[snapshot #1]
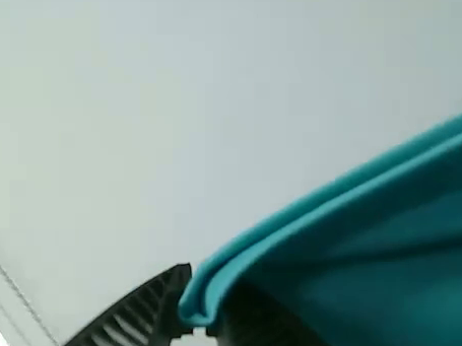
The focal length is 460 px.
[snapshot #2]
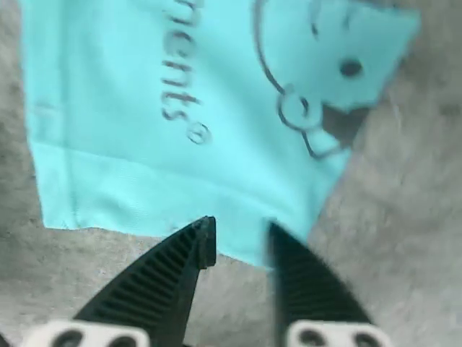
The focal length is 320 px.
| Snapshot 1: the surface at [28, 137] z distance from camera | 0.390 metres |
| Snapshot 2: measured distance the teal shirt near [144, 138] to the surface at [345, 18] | 0.123 metres |
